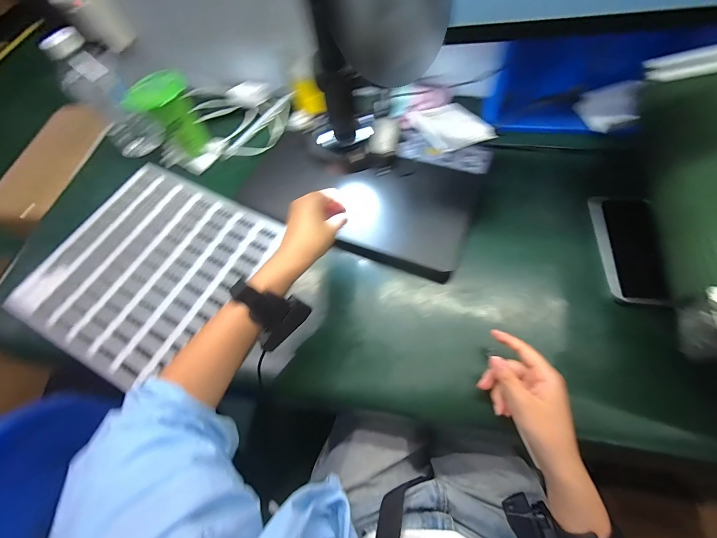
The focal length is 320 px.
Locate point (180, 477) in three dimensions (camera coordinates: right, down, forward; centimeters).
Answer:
(-12.7, 14.9, 22.9)

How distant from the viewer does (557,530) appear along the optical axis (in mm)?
324

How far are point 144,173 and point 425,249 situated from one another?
0.54 m

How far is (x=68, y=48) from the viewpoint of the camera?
0.50 m

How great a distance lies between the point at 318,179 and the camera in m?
0.54

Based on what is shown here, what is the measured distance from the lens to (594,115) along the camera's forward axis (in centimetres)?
54.3

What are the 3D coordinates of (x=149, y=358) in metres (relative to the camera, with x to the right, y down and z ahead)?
(-0.286, 0.123, 0.436)

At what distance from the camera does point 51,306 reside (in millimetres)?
482

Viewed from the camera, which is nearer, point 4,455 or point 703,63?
point 703,63

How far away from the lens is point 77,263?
520 millimetres

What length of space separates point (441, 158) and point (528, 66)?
0.586 ft

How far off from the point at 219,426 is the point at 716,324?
46.6 cm

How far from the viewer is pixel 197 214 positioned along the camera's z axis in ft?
1.78

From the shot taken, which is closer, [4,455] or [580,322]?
[580,322]

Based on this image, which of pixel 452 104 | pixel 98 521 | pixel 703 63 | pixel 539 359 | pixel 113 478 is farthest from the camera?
pixel 452 104

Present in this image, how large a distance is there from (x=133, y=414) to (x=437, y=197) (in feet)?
1.54

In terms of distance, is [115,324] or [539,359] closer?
[539,359]

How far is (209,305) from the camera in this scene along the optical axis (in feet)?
1.54

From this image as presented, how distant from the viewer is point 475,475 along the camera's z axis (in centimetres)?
44.3

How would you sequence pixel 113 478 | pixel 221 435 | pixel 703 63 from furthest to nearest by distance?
pixel 703 63, pixel 221 435, pixel 113 478

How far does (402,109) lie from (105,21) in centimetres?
56.2

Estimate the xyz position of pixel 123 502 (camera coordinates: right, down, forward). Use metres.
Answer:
(-0.159, 0.158, 0.216)

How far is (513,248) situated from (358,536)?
432mm
